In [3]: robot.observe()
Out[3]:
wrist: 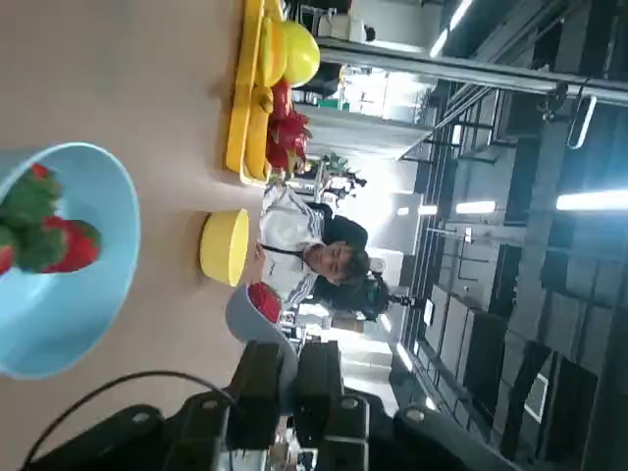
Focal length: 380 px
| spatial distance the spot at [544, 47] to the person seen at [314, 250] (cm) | 416.3 |
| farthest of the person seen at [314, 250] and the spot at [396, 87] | spot at [396, 87] |
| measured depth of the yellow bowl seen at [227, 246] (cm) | 52.0 |
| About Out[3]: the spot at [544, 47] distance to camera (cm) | 417.7 |
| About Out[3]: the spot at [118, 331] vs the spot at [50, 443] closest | spot at [50, 443] |
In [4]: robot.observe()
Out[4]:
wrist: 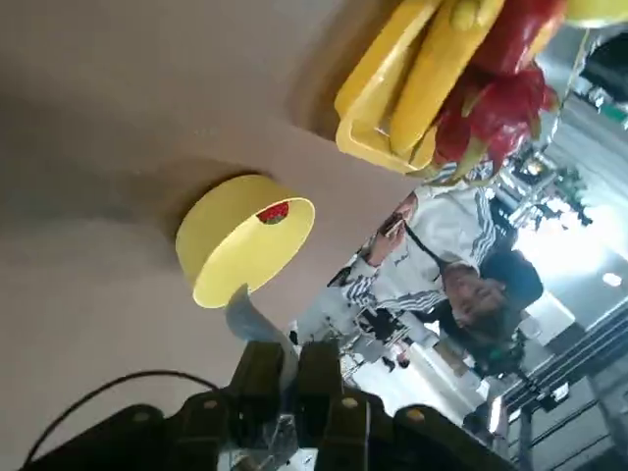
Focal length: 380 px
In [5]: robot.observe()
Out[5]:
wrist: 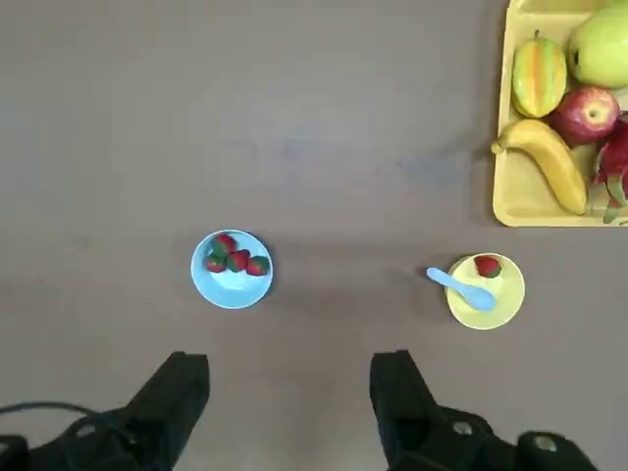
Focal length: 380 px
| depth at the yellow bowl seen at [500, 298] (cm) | 59.3 |
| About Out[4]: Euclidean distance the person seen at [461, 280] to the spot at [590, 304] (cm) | 519.7 |
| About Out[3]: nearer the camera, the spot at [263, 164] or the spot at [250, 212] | spot at [263, 164] |
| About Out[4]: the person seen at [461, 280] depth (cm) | 127.0 |
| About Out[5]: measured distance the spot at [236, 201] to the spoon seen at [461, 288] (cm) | 36.8 |
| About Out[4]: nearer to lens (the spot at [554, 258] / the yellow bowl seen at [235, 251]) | yellow bowl seen at [235, 251] |
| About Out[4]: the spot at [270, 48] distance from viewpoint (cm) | 22.3 |
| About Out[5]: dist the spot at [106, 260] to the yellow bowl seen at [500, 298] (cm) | 62.6 |
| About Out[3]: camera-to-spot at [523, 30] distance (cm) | 430.9 |
